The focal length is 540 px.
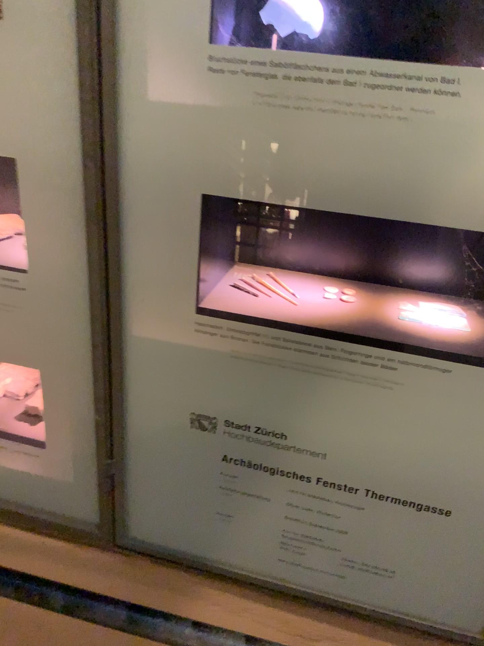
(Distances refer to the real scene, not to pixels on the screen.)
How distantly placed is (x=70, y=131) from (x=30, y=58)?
89mm

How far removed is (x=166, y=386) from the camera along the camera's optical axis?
2.42 ft

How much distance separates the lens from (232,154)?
0.58 metres

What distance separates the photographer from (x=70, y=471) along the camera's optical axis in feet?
2.83

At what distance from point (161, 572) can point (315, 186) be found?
0.69m

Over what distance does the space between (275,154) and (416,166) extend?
15 centimetres

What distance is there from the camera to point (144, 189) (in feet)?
2.05

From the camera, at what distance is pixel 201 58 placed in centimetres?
55

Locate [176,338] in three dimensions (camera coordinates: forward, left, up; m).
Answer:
(0.70, 0.08, -0.03)

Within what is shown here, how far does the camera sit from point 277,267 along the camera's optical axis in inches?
34.6

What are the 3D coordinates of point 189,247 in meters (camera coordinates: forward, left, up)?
(0.64, 0.06, 0.08)

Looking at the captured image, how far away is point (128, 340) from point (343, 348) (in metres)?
0.28

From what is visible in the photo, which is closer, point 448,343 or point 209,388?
point 448,343

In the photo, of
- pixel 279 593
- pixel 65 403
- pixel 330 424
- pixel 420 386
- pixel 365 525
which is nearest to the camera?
pixel 420 386

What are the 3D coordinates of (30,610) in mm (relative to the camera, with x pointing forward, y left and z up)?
(1043, 409, -572)

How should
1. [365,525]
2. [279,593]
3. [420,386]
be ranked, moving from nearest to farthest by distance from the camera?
[420,386], [365,525], [279,593]

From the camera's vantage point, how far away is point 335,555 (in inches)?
31.0

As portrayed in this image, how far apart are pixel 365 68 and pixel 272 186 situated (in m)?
0.15

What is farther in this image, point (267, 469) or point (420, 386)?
point (267, 469)

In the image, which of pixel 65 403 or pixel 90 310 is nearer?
pixel 90 310

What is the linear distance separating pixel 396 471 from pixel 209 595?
1.37 feet

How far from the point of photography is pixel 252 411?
719 millimetres

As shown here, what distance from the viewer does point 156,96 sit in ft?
1.86
